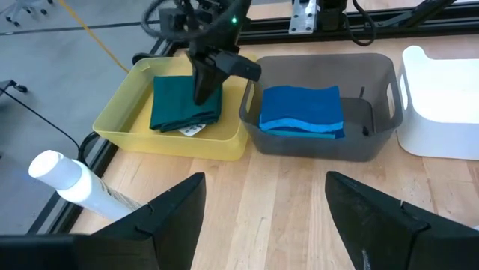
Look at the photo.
To line up with the green cloth at x=177, y=113, the gripper must shift left.
Depth-wise, along the approach, the green cloth at x=177, y=113 lies in front of the fingers by 0.310 m.
